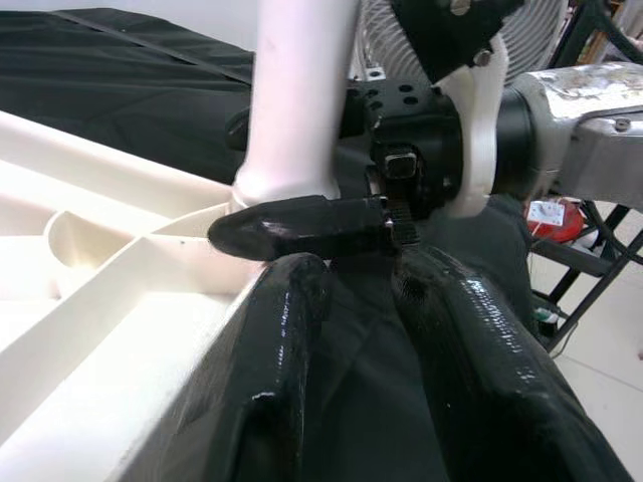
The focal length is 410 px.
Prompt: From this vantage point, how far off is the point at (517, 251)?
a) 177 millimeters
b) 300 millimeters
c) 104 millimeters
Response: b

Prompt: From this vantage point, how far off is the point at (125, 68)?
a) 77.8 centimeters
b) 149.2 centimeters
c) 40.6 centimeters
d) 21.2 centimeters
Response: c

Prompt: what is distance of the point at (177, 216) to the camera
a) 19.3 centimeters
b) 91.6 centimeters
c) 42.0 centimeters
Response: a

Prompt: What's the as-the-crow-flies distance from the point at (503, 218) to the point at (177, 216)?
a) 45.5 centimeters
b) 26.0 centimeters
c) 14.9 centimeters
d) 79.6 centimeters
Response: b

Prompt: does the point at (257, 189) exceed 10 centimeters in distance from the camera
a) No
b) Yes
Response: b

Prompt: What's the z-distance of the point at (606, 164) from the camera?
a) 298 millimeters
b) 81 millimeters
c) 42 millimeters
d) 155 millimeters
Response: d

